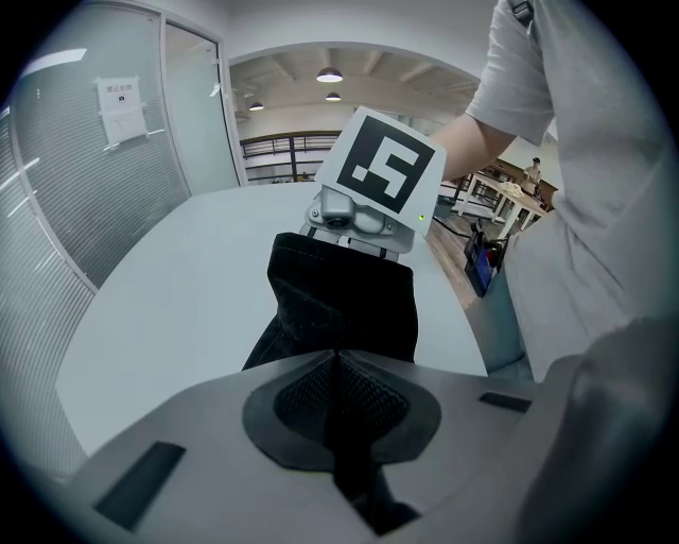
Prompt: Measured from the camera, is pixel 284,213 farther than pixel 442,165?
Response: yes

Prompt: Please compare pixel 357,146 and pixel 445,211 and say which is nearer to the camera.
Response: Pretty sure it's pixel 357,146.

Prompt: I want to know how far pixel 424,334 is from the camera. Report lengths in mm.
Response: It's 196 millimeters away.

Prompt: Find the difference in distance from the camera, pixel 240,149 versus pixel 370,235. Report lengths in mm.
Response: Pixel 240,149 is 1287 millimeters farther back.

